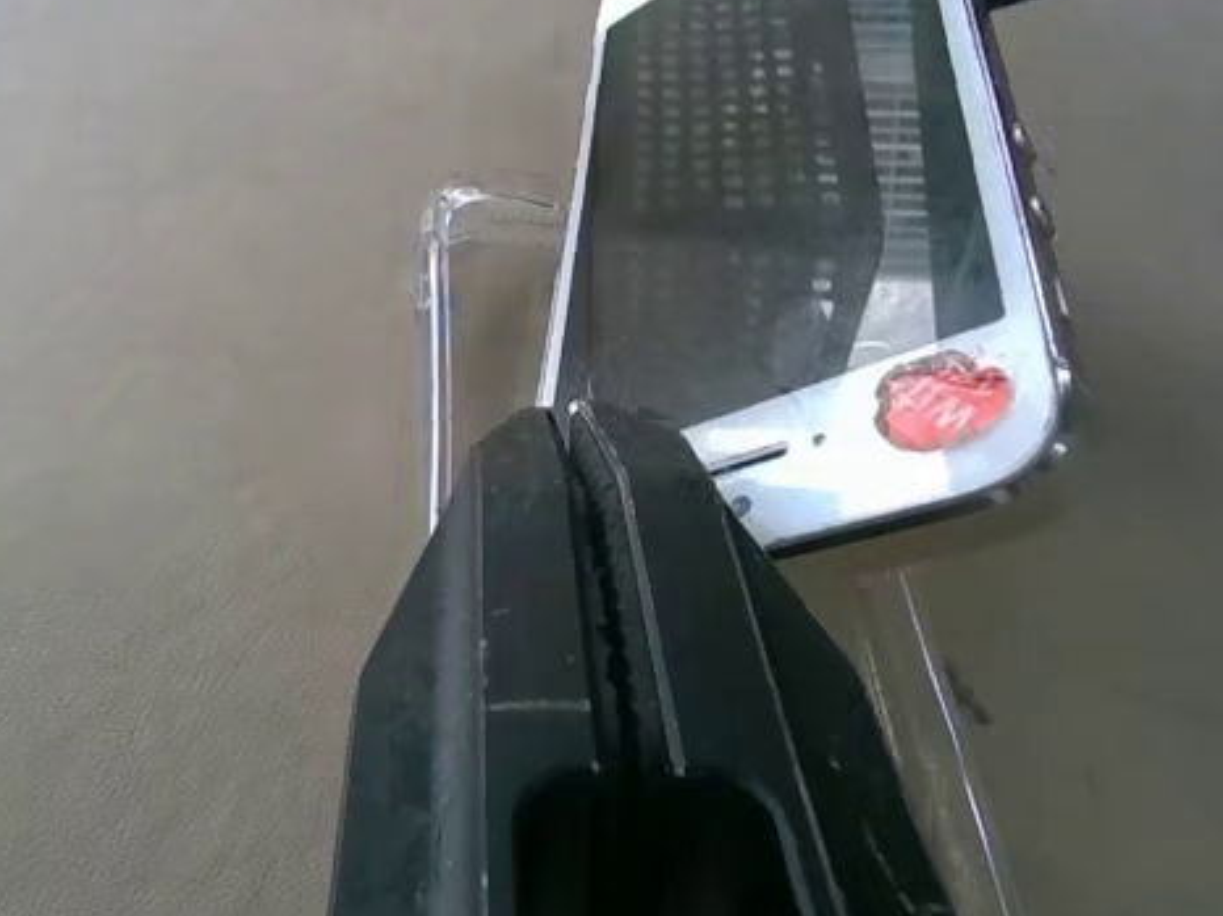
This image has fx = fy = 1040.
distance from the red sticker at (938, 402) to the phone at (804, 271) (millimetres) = 27
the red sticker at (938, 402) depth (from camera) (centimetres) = 8.9
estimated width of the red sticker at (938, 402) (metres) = 0.011
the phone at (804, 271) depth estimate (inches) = 4.4
